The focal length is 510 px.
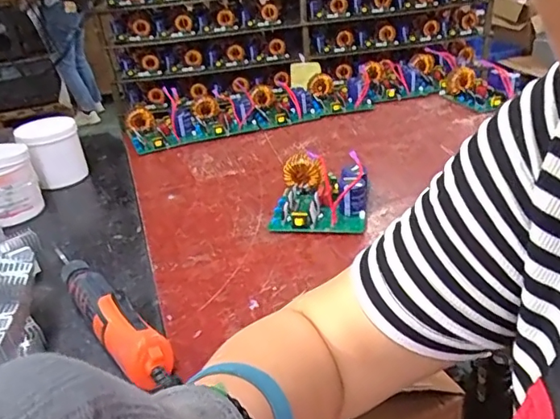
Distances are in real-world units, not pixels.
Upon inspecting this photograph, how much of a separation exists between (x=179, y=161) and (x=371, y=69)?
0.51 meters

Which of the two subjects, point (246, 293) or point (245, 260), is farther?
point (245, 260)

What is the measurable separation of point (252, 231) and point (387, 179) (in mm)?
229

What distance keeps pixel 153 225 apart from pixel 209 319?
23.8 cm

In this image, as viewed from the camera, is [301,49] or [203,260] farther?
[301,49]

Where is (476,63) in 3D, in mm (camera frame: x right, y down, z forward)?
(650, -482, 1686)

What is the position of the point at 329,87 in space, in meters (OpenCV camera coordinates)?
(0.111, -0.272, 1.131)

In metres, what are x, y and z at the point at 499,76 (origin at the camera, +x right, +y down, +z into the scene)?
(0.452, -0.273, 1.048)

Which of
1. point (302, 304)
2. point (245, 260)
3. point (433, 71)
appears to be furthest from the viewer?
point (433, 71)

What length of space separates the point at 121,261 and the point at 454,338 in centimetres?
47.4

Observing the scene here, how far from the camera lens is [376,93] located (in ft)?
3.66

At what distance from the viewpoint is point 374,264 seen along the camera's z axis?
0.30 metres

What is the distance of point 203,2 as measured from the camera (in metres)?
1.60

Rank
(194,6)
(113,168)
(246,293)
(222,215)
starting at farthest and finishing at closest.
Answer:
(194,6)
(113,168)
(222,215)
(246,293)

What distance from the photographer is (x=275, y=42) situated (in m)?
1.62

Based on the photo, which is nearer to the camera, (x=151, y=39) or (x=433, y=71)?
(x=433, y=71)

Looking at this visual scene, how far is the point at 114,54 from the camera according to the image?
5.676 feet

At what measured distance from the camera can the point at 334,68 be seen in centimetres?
164.5

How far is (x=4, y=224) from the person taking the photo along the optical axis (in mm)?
766

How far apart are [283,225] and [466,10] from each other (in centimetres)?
130.6

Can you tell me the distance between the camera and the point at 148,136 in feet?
3.44

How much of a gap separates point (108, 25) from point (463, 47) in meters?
1.28

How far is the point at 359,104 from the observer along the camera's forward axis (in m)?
1.07
